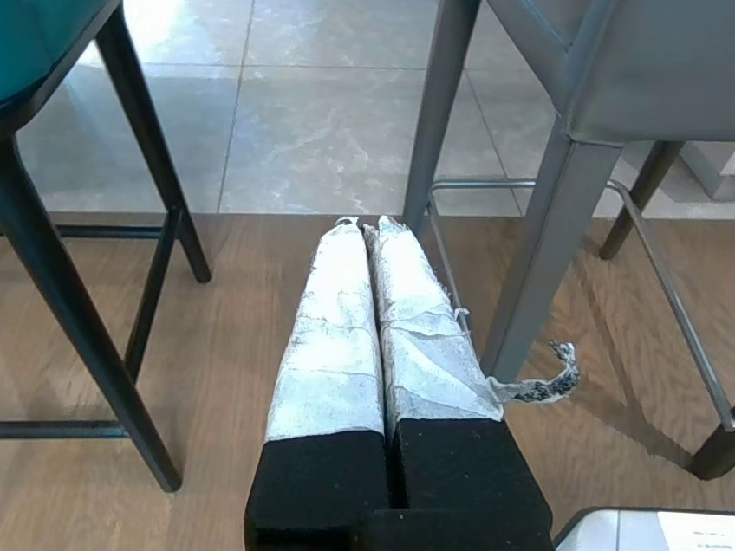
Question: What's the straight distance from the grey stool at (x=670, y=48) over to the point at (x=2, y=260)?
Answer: 105.0 cm

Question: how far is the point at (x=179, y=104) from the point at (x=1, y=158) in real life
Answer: 104.1 cm

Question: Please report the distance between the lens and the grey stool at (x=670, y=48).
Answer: 35.2 cm

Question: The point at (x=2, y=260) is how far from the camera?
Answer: 96.4 cm

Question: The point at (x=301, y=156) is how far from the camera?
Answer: 124.3 cm

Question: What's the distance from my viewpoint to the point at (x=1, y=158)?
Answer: 39.0 cm

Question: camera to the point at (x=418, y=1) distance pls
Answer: 185.0 cm

